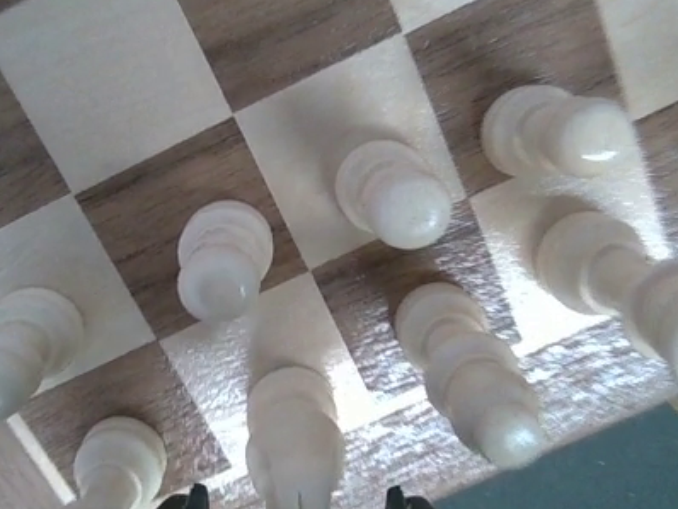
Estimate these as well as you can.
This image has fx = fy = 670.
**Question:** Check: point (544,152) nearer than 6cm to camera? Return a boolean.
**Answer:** False

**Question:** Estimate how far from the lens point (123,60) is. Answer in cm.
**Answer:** 10.7cm.

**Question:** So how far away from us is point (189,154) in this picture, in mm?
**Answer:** 112mm.

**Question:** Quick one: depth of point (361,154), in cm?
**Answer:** 11.1cm.

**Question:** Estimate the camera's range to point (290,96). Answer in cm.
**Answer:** 11.1cm.

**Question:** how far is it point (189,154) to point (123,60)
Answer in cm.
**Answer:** 1.8cm.

